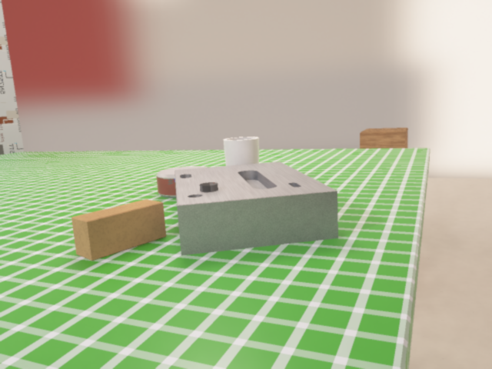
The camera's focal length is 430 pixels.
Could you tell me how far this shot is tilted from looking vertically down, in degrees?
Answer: about 79°
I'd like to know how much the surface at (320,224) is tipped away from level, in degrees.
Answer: about 90°
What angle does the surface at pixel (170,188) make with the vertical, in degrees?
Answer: about 0°
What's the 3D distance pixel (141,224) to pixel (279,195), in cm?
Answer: about 13.7 cm
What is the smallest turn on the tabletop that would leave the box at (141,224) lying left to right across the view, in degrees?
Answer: about 48°
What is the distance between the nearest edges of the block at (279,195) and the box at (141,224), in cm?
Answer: about 1.4 cm
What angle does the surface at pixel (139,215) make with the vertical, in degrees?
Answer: about 0°
